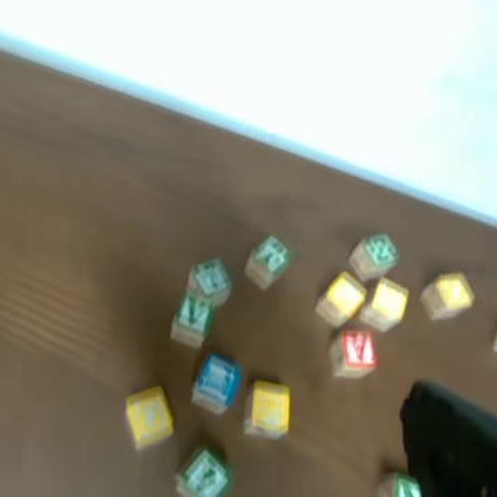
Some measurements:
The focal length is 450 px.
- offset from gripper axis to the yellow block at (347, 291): 6.3 in to the right / 6.1 in down.
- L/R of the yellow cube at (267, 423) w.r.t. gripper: Right.
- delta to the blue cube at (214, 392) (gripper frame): 1.0 in to the right / 7.7 in down / 8.1 in forward.
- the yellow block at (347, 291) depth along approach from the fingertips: 11.8 in.
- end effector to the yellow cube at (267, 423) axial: 7.5 in.
